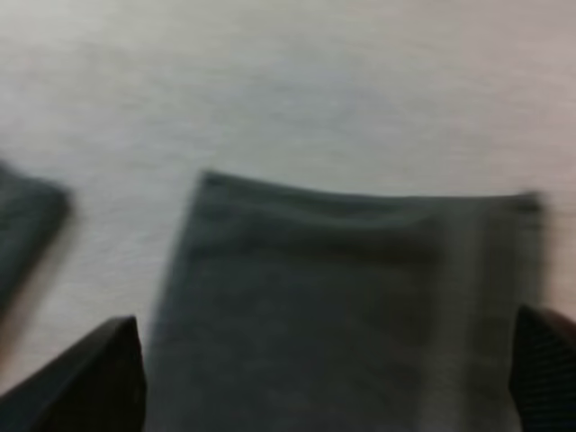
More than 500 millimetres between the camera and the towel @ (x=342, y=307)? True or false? false
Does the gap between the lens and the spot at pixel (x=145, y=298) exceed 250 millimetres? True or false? true
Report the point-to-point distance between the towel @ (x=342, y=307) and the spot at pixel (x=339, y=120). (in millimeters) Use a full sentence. From the towel @ (x=342, y=307) to the spot at pixel (x=339, y=120) it is 157 millimetres.
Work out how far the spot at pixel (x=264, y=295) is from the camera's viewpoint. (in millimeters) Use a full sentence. The camera sees the spot at pixel (x=264, y=295) at a depth of 418 millimetres.
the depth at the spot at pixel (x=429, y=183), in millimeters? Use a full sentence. The camera sees the spot at pixel (x=429, y=183) at a depth of 424 millimetres.
